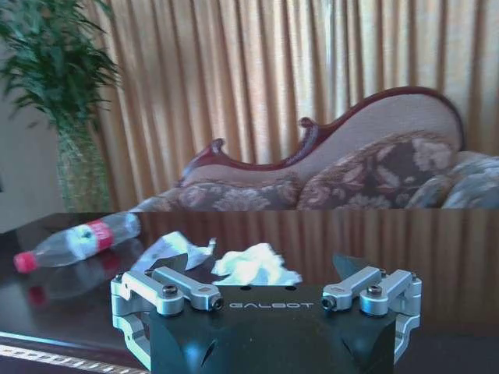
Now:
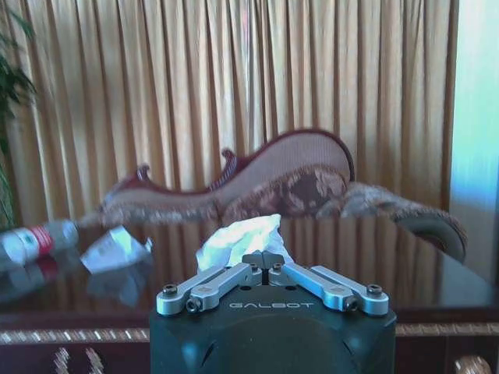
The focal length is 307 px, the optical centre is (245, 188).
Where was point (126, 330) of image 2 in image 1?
hidden
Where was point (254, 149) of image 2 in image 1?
[337, 116]
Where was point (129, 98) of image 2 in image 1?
[202, 70]
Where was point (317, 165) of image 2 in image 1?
[416, 132]
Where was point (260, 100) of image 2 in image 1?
[344, 58]
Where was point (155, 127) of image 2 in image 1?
[230, 98]
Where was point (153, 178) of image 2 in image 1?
[229, 152]
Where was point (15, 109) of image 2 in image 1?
[103, 91]
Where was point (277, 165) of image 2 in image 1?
[365, 134]
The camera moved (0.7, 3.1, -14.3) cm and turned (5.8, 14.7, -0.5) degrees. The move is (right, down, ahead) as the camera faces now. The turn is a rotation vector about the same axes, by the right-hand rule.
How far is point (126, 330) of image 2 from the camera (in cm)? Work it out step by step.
Match in image 1: hidden, so can't triangulate
Depth by eye ≈ 40.8 cm
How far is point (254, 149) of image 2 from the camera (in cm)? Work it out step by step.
Match in image 1: (337, 116)
Lens distortion: small
With the camera's turn undone = (337, 116) rotated by (-5.8, -14.7, 0.5) degrees = (255, 151)
Disparity in y = 151 - 149 = 2 px, too small to triangulate
Depth by eye ≈ 249.3 cm
